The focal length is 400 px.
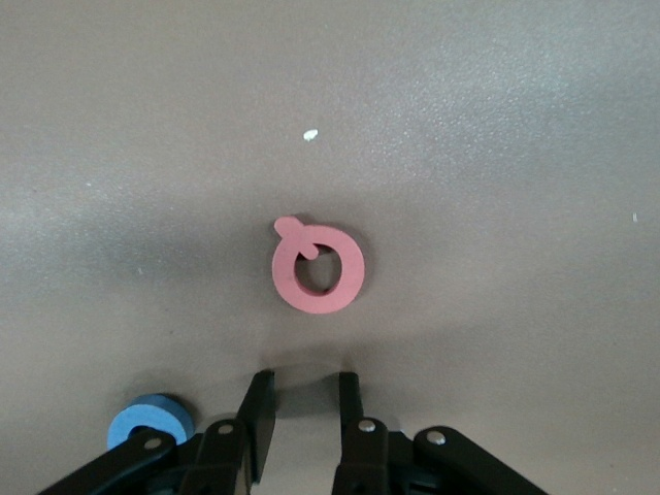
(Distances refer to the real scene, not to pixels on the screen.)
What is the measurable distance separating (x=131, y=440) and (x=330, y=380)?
0.07m

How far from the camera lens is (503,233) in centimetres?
14.4

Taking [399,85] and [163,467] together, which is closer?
[163,467]

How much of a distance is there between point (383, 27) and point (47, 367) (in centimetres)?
18.2

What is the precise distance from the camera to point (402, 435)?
11.9 centimetres

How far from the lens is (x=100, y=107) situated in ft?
0.46

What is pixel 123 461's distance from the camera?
0.10 meters

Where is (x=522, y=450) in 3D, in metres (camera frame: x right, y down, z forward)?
(0.076, 0.081, 0.159)

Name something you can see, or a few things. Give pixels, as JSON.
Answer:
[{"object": "pink ring-shaped letter", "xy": [318, 268]}]

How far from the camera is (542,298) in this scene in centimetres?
14.8

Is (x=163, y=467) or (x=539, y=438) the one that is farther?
(x=539, y=438)

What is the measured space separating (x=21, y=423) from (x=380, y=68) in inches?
7.86

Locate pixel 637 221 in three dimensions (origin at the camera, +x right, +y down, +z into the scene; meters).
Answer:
(0.110, -0.010, 0.142)

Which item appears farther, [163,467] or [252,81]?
[252,81]

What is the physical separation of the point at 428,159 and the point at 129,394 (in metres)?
0.15

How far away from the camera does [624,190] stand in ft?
0.46

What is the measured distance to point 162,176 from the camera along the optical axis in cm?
14.5

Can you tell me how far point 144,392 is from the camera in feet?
0.53
